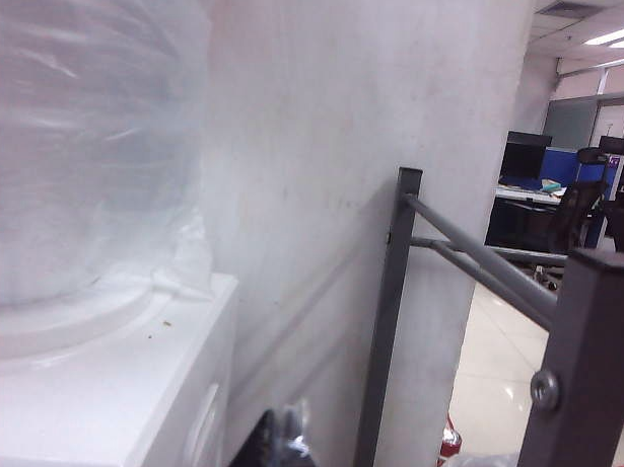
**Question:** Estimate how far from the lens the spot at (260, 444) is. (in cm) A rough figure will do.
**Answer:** approximately 8 cm

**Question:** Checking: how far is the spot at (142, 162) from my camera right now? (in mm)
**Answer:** approximately 266 mm

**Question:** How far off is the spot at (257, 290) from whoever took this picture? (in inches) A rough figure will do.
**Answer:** approximately 19 in

